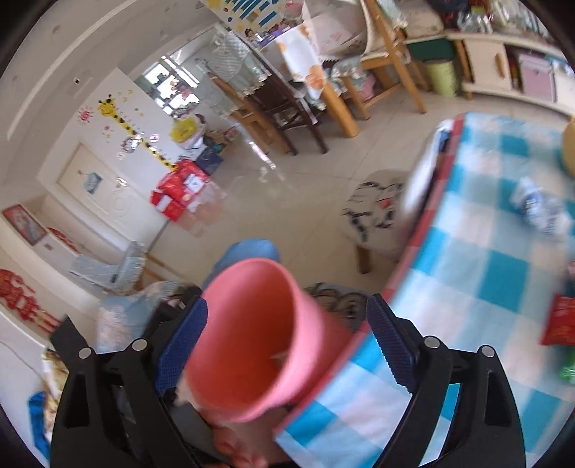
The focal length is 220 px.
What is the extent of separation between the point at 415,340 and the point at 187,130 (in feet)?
10.521

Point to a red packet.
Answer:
(560, 320)

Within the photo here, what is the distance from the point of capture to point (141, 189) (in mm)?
2569

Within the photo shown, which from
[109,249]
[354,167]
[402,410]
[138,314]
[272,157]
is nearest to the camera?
[402,410]

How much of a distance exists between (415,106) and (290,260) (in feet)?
4.041

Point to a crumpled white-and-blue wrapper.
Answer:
(539, 208)

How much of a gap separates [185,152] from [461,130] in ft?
10.624

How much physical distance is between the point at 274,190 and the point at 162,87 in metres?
3.420

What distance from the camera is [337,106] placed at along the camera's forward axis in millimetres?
1117

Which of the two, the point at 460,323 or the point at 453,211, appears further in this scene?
the point at 453,211

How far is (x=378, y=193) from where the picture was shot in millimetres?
555

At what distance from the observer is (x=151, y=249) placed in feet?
9.412

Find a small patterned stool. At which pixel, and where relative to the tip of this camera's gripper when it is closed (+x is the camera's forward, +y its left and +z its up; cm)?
(377, 215), offset (38.9, -22.0, 9.2)

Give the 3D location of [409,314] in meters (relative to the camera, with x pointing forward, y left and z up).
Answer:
(0.189, -0.121, -0.076)

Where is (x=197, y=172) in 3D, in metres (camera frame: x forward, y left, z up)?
(2.646, 1.207, 0.857)

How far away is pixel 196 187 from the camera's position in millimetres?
2673

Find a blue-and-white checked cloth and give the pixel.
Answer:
[484, 273]

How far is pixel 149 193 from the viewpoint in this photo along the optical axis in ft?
8.716

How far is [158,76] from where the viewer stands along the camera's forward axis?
262.2 cm

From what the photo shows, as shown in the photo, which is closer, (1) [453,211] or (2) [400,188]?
(1) [453,211]

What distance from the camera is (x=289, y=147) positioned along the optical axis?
1526 millimetres
